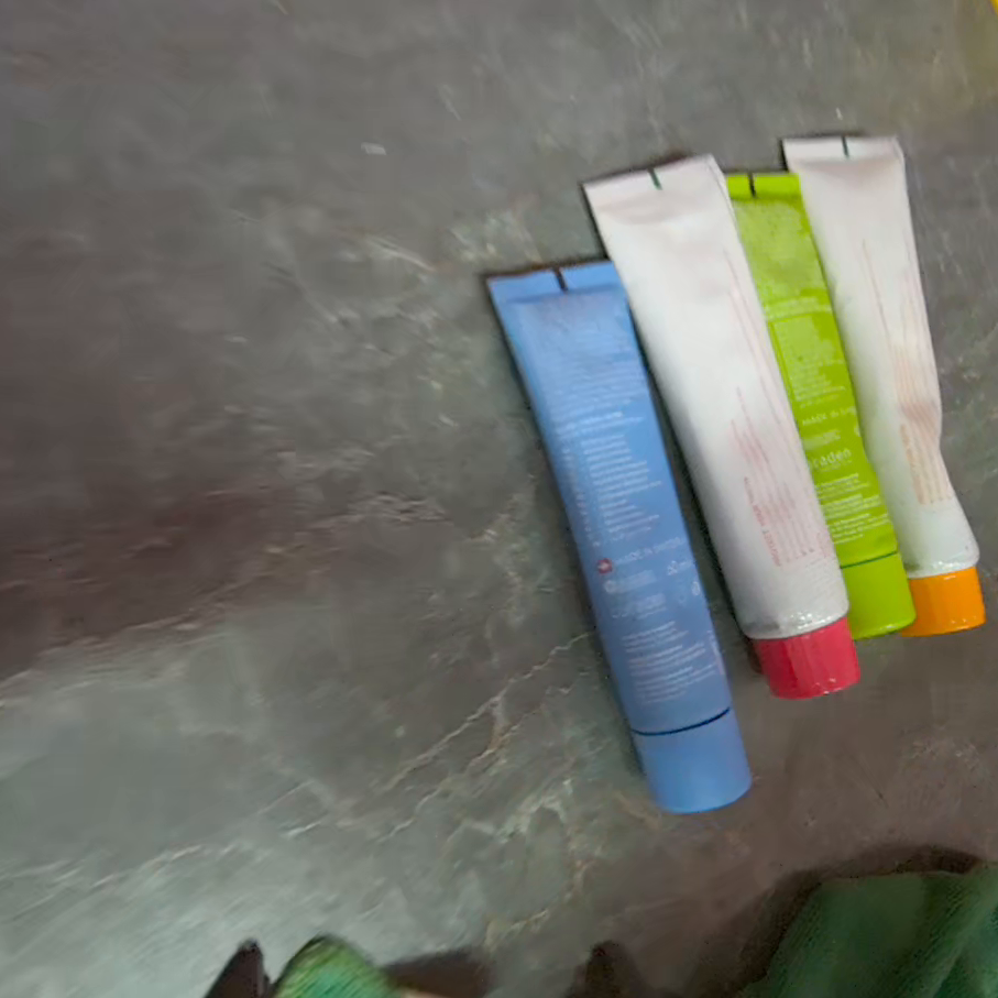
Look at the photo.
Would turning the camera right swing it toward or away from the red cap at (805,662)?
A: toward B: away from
A: toward
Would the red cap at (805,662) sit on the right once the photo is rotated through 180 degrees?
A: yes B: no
B: no
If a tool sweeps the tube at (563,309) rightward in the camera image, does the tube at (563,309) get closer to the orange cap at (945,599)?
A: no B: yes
B: yes
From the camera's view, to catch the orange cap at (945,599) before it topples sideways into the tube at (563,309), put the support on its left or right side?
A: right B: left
B: left
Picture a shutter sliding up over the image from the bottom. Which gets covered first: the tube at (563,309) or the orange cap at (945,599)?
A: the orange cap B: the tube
A: the orange cap
